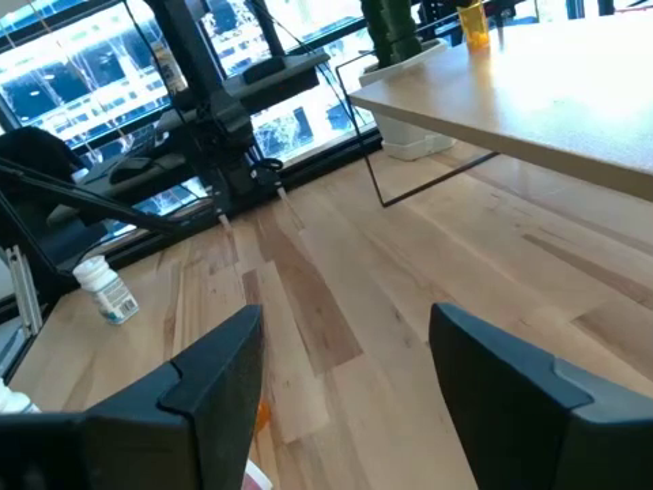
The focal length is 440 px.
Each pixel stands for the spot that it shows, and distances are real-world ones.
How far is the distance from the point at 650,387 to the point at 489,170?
1.108ft

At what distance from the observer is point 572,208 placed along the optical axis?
0.414 meters

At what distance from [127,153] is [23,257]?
500mm

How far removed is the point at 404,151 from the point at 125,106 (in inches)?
111.54

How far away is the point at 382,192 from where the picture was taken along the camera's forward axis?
0.601 m

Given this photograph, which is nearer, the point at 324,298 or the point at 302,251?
the point at 324,298

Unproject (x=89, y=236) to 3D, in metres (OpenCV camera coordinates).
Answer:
(-0.437, -0.016, 0.792)

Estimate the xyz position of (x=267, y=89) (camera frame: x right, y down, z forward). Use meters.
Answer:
(-0.146, -0.383, 1.076)

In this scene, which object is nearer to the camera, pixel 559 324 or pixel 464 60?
pixel 559 324

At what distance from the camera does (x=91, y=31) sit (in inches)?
108.63

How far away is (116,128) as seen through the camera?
9.735ft

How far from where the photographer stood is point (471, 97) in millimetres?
313

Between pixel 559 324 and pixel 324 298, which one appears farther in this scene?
pixel 324 298

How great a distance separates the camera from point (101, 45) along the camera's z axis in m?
2.794

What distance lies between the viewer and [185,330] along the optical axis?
1.575 ft

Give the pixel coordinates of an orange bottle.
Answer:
[471,21]

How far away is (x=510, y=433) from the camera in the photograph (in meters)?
0.073

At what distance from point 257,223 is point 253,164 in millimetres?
125
